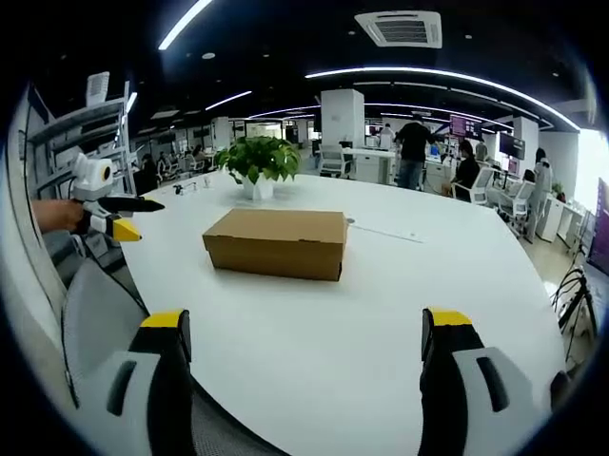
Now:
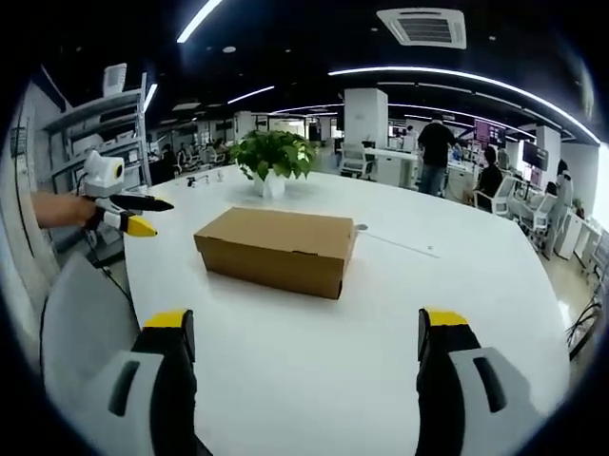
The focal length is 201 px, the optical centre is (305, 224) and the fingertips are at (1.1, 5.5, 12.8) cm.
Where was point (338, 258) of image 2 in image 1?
[338, 243]
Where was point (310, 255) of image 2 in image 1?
[313, 242]
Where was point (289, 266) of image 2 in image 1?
[293, 255]
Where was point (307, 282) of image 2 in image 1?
[310, 267]
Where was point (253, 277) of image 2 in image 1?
[260, 269]
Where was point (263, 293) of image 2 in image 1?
[268, 282]
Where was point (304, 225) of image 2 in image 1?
[302, 220]
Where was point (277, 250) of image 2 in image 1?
[284, 240]
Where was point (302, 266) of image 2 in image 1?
[304, 253]
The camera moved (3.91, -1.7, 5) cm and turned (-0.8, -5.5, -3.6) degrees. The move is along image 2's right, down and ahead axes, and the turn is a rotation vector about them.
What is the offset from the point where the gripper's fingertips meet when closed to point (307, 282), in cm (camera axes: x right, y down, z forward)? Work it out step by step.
Same point in image 1: (310, 267)
Lens distortion: small
Corrected for the turn = (310, 267) rotated by (0.8, 5.5, 3.6) degrees = (327, 265)
Disparity in x = 327 - 307 = 20 px
Pixels from centre = 327 - 305 = 22 px
Depth = (focal length * move right - pixels from centre * move ahead) / disparity = (201 * 3.91 - 22 * 5) / 20 = (785.91 - 110) / 20 = 675.91 / 20 = 33.8 cm
Right of the camera ~ 0.5 cm
Down from the camera ~ 10.1 cm
Offset = (right, down, depth) - fingertips = (0.5, 10.1, 33.8) - (1.1, 5.5, 12.8) = (-0.6, 4.6, 21.0) cm
Between the fingers? no
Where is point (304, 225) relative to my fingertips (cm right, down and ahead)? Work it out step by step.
Same point in image 1: (302, 220)
Lens distortion: small
Corrected for the turn = (302, 220) rotated by (0.8, 5.5, 3.6) degrees = (322, 218)
Disparity in x = 322 - 304 = 18 px
Pixels from centre = 322 - 305 = 17 px
Depth = (focal length * move right - pixels from centre * move ahead) / disparity = (201 * 3.91 - 17 * 5) / 18 = (785.91 - 85) / 18 = 700.91 / 18 = 38.9 cm
Right of the camera = (x - centre x) * depth / focal length = (304 - 305) * 38.9 / 201 = -0.2 cm
Down from the camera = (y - centre y) * depth / focal length = (225 - 224) * 38.9 / 201 = 0.2 cm
Offset = (right, down, depth) - fingertips = (-0.2, 0.2, 38.9) - (1.1, 5.5, 12.8) = (-1.3, -5.3, 26.1) cm
Between the fingers? no
